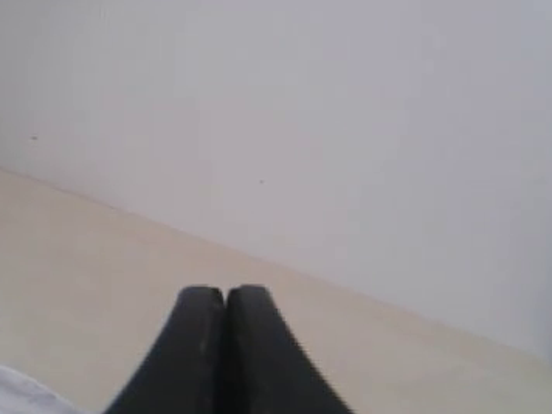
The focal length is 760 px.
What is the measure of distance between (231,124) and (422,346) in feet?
0.876

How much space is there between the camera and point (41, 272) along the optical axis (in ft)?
1.985

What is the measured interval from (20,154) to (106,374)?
253mm

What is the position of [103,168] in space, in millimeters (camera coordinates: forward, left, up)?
(699, 160, 35)

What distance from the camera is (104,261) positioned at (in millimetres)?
648

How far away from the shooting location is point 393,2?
1.971 feet

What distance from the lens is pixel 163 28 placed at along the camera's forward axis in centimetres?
62.4

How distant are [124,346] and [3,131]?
0.246 m

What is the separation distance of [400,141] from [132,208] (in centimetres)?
25.5

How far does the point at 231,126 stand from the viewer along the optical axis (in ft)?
2.191

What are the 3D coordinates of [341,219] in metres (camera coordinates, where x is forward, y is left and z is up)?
(0.712, -0.060, -0.011)

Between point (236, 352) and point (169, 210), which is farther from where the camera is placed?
point (169, 210)

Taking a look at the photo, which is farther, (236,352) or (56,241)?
(56,241)

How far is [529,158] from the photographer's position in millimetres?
668

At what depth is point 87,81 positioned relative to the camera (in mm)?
654

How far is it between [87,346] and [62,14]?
0.895 feet

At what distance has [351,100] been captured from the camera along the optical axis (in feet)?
2.125

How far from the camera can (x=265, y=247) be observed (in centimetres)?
73.3

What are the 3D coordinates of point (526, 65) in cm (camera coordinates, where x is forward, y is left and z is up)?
(62.3, -20.0, 11.4)

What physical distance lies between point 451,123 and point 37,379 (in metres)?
0.384
